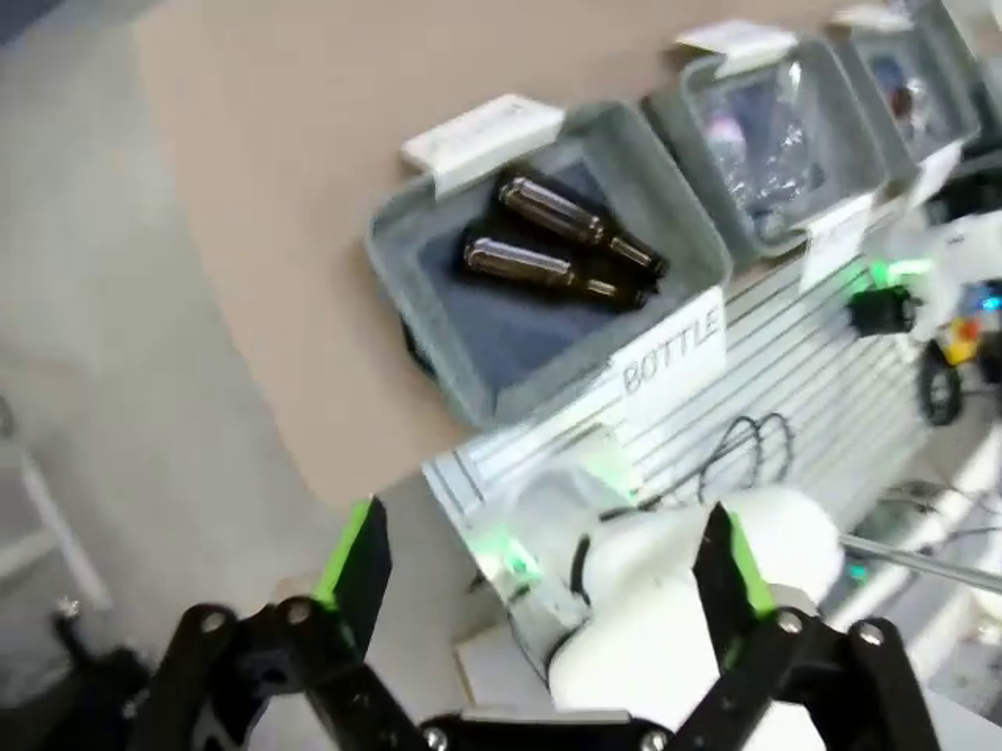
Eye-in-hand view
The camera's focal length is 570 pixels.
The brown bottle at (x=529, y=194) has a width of 4 cm.
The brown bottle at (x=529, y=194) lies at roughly 50 cm from the camera.
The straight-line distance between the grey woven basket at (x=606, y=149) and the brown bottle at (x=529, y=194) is 13 cm.
